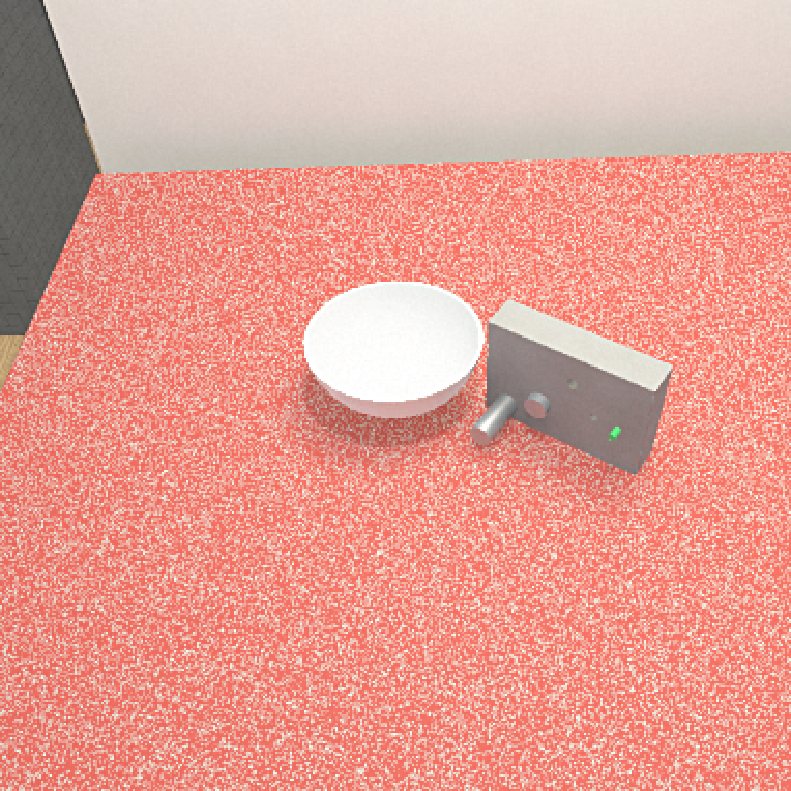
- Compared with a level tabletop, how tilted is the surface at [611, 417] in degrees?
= 90
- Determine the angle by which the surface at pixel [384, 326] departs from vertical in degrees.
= 38
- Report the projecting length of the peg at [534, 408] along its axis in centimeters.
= 0.9
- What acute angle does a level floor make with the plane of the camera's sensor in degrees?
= 45
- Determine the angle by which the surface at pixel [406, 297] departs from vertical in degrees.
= 17
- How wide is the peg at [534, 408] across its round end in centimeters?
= 2.1
